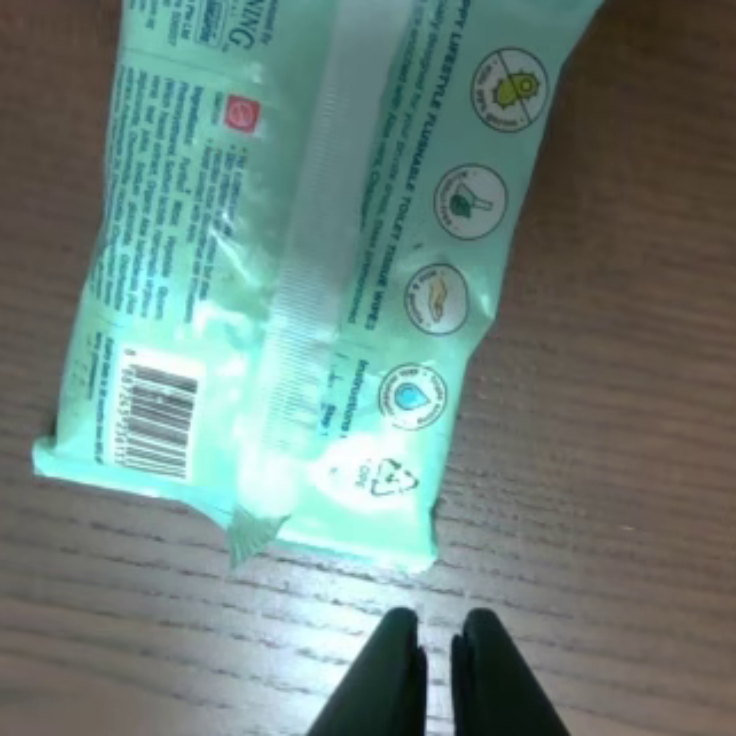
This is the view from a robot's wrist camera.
Estimate the left/right move needed to align the gripper with the green bag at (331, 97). Report lengths in cm. Leave out the unit. Use signs: + is right. -1.6
Give me the fingertip distance to the small barcode at (154, 393). Report lengths in cm. Leave out the unit. 7.4
Up or down, and how much, to bring the fingers in line with the green bag in the wrist camera picture? Report lengths in cm. Leave out the unit. Use signs: + is up. +6.1
Project the fingertip-to-green bag vector onto the approach axis: how long is it? Report lengths in cm. Leave out the unit. 6.0
